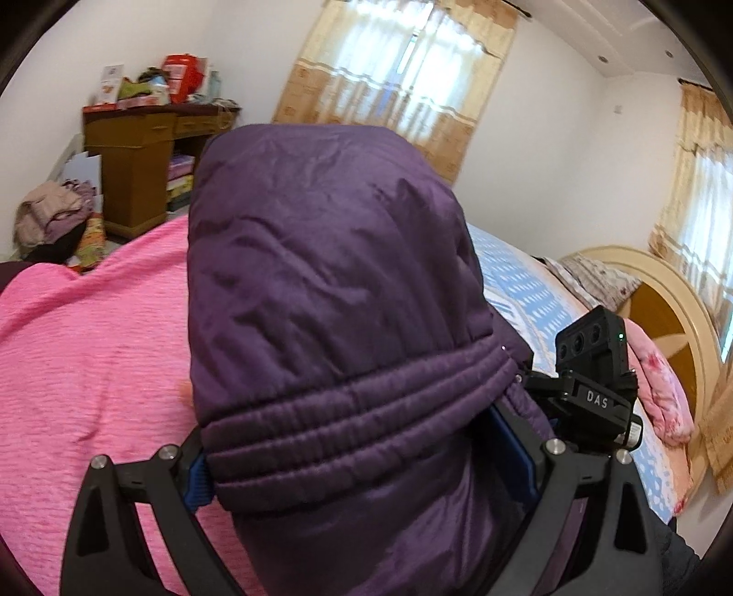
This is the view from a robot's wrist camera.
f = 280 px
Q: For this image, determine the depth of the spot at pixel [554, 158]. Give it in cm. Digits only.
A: 161.6
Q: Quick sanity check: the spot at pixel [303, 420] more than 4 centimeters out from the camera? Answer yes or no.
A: Yes
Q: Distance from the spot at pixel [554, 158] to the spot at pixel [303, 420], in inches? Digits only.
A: 101.3
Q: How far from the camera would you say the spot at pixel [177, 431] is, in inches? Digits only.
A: 6.7
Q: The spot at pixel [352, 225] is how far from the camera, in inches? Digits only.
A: 3.0
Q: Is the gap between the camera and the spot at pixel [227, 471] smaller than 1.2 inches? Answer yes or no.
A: No
